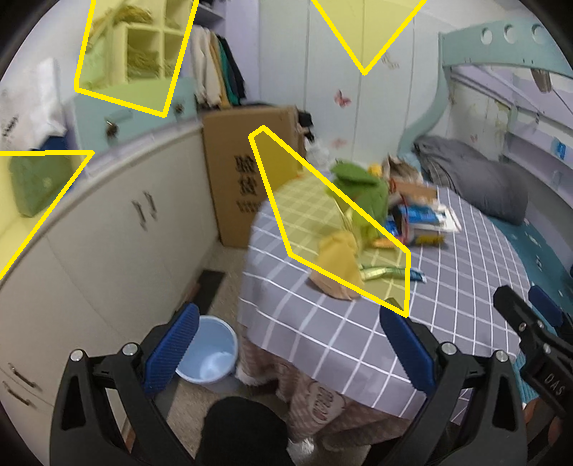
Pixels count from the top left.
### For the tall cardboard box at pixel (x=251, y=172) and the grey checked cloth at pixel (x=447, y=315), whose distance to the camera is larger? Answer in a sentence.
Of the tall cardboard box at pixel (x=251, y=172) and the grey checked cloth at pixel (x=447, y=315), the one farther from the camera is the tall cardboard box.

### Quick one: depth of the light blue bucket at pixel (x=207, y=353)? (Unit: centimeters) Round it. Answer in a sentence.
In this image, the depth of the light blue bucket at pixel (x=207, y=353) is roughly 79 centimeters.

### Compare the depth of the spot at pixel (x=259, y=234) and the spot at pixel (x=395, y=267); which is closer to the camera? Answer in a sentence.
In this photo, of the spot at pixel (x=259, y=234) and the spot at pixel (x=395, y=267), the one closer to the camera is the spot at pixel (x=395, y=267).

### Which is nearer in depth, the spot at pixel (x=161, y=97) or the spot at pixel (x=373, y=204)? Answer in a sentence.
Between the spot at pixel (x=373, y=204) and the spot at pixel (x=161, y=97), the nearer to the camera turns out to be the spot at pixel (x=373, y=204).

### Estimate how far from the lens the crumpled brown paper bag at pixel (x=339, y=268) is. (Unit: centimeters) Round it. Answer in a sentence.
Relative to the camera, the crumpled brown paper bag at pixel (x=339, y=268) sits at a depth of 23 centimeters.

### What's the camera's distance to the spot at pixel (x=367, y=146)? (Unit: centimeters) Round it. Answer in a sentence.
The spot at pixel (x=367, y=146) sits 155 centimeters from the camera.

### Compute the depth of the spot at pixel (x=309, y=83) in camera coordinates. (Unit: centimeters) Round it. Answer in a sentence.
From where the picture was taken, the spot at pixel (x=309, y=83) is about 131 centimeters away.

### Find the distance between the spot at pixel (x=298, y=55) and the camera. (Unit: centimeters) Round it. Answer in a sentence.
Relative to the camera, the spot at pixel (x=298, y=55) sits at a depth of 118 centimeters.

